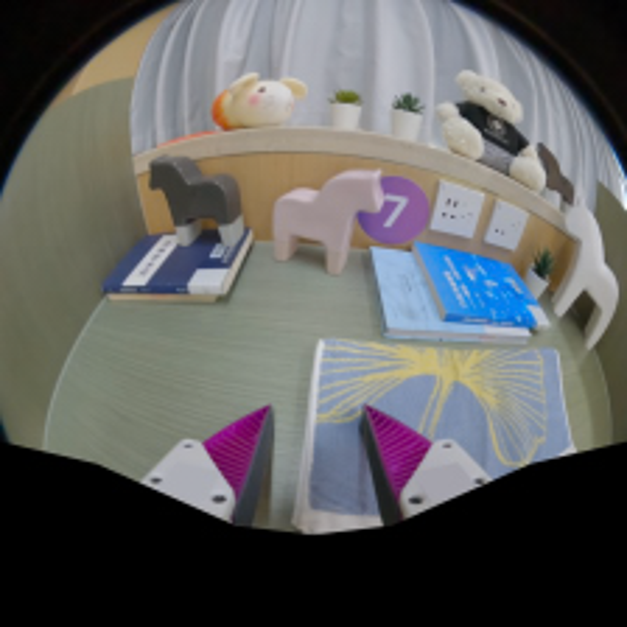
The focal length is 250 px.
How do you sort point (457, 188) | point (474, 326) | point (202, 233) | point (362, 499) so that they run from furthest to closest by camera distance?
point (202, 233) > point (457, 188) > point (474, 326) > point (362, 499)

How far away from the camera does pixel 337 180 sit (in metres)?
0.250

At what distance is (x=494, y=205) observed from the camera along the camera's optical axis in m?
0.300

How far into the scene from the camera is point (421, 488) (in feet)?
0.214

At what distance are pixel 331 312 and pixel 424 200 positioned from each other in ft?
0.757

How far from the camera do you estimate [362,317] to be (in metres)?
0.287

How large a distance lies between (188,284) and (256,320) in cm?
9.8

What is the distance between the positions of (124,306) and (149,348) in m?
0.115

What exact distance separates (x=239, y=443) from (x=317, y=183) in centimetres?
34.0

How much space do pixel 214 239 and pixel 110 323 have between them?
21.0 centimetres

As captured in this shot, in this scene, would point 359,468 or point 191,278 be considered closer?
point 359,468

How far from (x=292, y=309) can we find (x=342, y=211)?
0.133 metres

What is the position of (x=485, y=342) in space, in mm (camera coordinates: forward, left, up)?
(251, -216, -38)

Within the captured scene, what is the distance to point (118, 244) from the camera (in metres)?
0.312

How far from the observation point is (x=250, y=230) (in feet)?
1.239

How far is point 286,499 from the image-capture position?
0.145 meters

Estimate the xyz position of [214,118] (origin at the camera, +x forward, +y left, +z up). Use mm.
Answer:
(321, 190, 369)

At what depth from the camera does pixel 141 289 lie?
0.273m

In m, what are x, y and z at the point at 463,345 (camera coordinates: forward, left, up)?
(0.255, -0.180, -0.040)

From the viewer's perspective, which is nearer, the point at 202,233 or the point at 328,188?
the point at 328,188

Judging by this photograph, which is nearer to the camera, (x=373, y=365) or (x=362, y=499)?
(x=362, y=499)

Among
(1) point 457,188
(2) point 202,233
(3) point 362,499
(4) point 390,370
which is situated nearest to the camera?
(3) point 362,499

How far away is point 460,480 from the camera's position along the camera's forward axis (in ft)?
0.206
